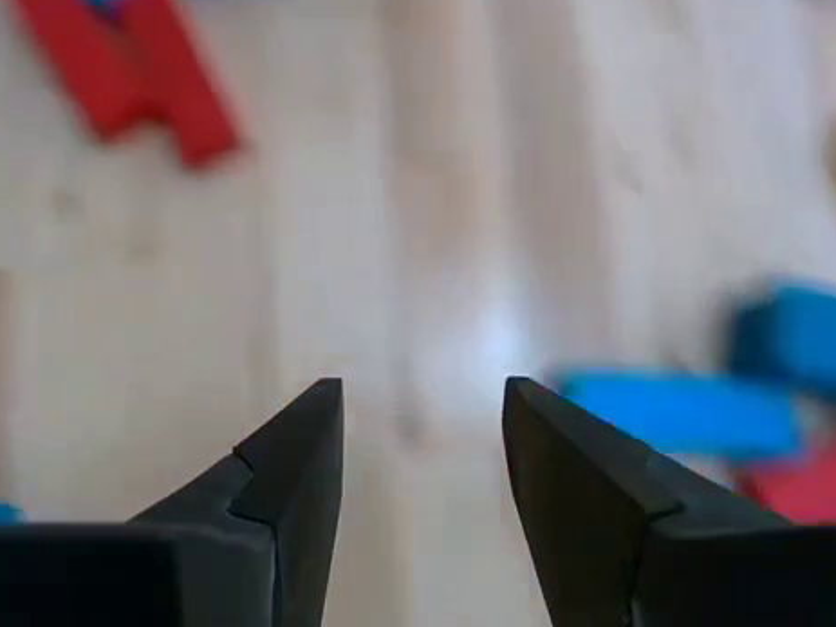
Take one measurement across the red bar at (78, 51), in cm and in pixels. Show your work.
True span ≈ 2.5 cm
Endpoints: (54, 67), (110, 31)
Span in pixels = √((110 - 54)² + (67 - 31)²) = 67 px
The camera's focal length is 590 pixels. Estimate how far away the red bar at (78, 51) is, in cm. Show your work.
Distance = focal length × true span / span in pixels = 590 × 2.5 / 67 = 22.0 cm
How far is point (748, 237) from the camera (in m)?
0.222
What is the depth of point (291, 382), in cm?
20.7
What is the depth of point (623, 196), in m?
0.225
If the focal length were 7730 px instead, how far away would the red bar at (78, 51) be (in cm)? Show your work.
Distance = focal length × true span / span in pixels = 7730 × 2.5 / 67 = 288.4 cm
